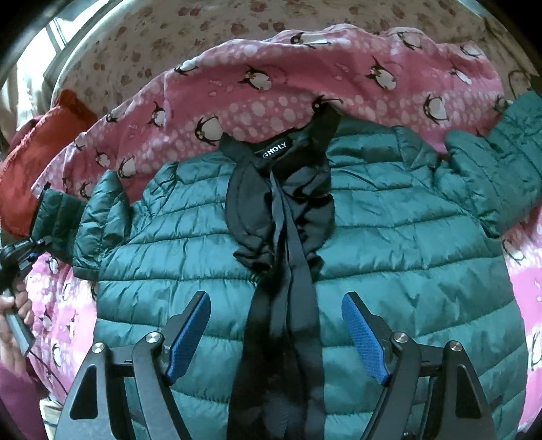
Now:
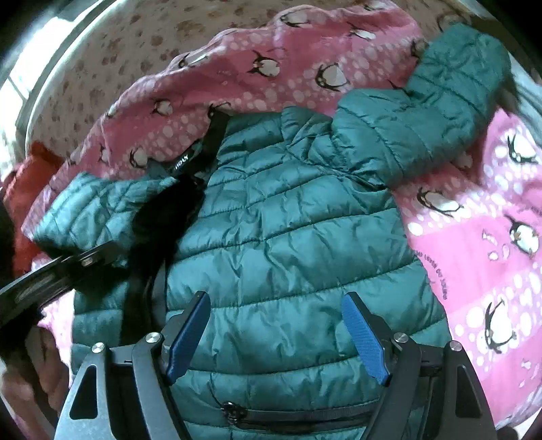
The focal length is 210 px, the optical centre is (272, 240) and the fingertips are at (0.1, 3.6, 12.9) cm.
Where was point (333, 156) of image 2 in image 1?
[466, 198]
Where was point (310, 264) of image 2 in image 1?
[468, 297]
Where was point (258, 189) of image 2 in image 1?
[399, 210]
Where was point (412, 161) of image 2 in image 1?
[511, 218]
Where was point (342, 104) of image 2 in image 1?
[459, 146]
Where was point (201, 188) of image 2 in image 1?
[325, 189]
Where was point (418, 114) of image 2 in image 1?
[507, 173]
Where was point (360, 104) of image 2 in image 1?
[474, 152]
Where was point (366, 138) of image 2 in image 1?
[489, 190]
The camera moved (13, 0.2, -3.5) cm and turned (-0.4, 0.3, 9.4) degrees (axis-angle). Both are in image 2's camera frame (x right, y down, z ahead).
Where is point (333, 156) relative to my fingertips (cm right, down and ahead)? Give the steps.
Match in image 1: (466, 198)
Lens distortion: too large to triangulate
Estimated depth ≈ 17.6 cm
Right of the camera ≈ 5.5 cm
Down from the camera ≈ -7.7 cm
Offset = (right, down, depth) - fingertips = (5.5, -7.7, 17.6) - (0.1, 3.6, 12.9) = (5.4, -11.3, 4.7) cm
Between the fingers? no
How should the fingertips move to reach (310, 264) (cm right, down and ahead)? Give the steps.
Match in image 1: (468, 297)
Lens distortion: too large to triangulate
Estimated depth ≈ 13.9 cm
Right of the camera = (x - centre x) × depth / focal length = (310 - 272) × 13.9 / 210 = 2.5 cm
Down from the camera = (y - centre y) × depth / focal length = (264 - 240) × 13.9 / 210 = 1.6 cm
Offset = (right, down, depth) - fingertips = (2.5, 1.6, 13.9) - (0.1, 3.6, 12.9) = (2.4, -2.0, 1.0) cm
Between the fingers? maybe
